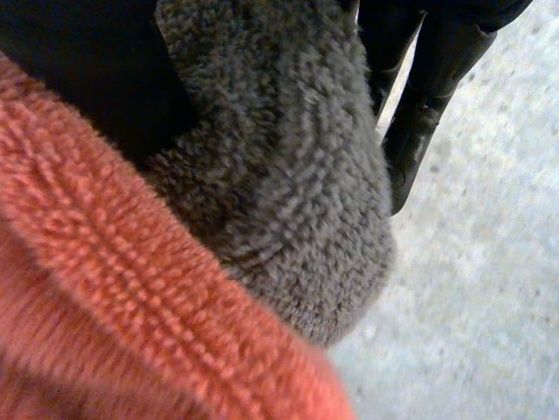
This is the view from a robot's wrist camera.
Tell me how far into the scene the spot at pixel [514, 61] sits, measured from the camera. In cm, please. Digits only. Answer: 48.7
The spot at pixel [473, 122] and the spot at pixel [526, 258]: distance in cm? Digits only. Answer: 20.6
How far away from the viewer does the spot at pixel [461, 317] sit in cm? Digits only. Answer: 48.8
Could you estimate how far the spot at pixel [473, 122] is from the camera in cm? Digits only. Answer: 48.9
